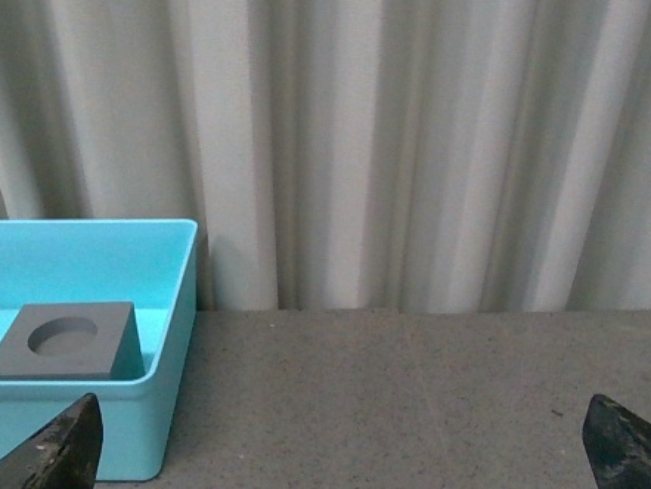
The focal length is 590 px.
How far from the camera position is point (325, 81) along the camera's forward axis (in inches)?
21.31

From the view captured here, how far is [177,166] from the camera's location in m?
0.581

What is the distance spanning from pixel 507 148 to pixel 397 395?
0.811ft

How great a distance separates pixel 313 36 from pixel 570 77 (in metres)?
0.243

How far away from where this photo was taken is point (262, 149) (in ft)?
1.788

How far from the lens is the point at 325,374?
52.5 centimetres

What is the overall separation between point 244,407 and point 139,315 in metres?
0.179

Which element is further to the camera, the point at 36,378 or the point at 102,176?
the point at 102,176

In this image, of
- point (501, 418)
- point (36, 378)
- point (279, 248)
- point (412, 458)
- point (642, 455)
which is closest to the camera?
point (642, 455)

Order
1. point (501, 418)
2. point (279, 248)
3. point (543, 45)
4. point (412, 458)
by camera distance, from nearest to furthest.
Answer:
point (412, 458), point (501, 418), point (543, 45), point (279, 248)

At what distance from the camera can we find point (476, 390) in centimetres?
51.2

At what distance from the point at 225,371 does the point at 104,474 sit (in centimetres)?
14.8

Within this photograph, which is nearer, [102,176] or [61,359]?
[61,359]

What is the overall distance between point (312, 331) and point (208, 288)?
124 mm

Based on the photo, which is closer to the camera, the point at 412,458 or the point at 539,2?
the point at 412,458

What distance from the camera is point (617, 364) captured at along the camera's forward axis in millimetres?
553

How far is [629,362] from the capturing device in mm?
556

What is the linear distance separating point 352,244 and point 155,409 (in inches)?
10.95

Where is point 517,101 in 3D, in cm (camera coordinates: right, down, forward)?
(17.0, -12.7, 54.3)

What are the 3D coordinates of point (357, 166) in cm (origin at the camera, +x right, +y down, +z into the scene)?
(2.9, -7.2, 55.8)

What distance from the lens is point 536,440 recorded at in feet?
1.515

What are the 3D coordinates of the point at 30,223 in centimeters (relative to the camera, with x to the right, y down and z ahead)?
(-28.9, -2.0, 55.6)

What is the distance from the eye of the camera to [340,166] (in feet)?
1.849
